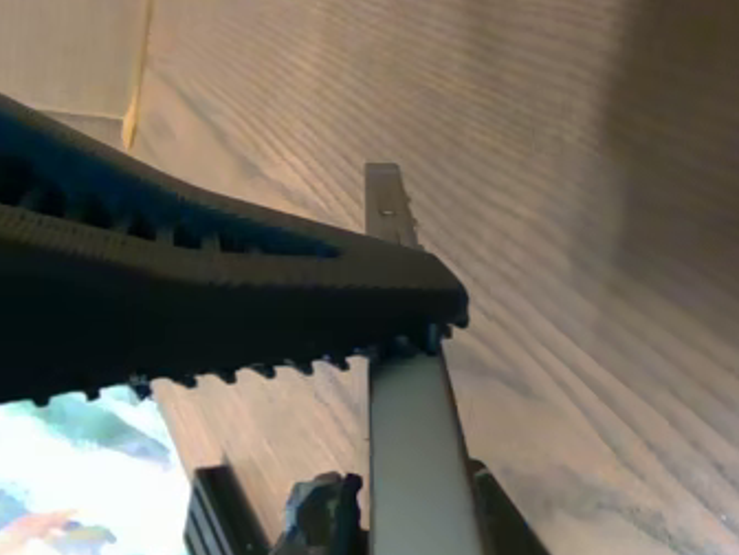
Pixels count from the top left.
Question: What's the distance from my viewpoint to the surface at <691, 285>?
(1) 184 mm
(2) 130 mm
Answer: (1)

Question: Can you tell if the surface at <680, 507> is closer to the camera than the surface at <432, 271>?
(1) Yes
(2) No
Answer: (2)

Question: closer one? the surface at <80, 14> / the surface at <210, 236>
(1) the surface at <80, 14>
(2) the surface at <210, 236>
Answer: (2)

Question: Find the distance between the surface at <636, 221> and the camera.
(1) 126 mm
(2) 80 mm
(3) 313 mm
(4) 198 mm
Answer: (4)

